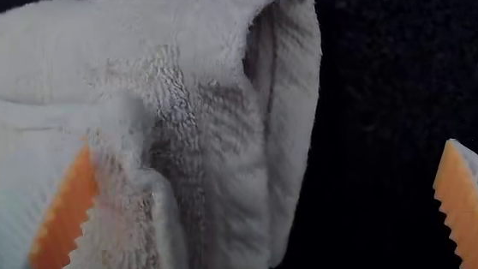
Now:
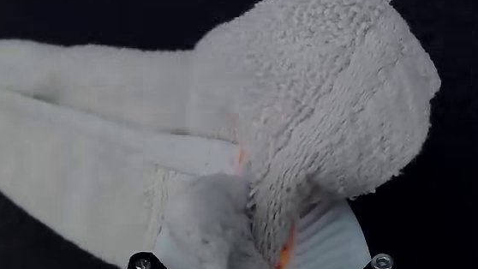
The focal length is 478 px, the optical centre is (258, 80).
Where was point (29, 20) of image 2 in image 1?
out of view
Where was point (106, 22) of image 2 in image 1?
out of view
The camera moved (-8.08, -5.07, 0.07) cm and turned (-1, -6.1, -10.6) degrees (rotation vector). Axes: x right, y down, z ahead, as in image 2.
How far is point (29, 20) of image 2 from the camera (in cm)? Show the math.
Match in image 1: out of view, so can't triangulate
Depth: about 30.7 cm
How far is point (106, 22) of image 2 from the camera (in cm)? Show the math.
Match in image 1: out of view, so can't triangulate
Depth: about 26.2 cm
